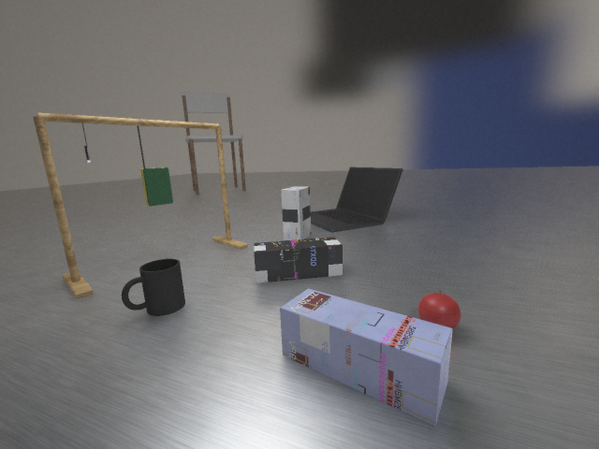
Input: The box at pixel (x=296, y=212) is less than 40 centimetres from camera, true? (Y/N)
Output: N.
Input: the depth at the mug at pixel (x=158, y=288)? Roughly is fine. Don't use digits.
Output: Fifty centimetres.
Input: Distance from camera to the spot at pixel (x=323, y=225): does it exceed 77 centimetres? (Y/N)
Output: Y.
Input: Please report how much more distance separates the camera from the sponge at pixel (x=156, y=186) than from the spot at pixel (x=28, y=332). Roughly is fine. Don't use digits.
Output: Twenty-seven centimetres.
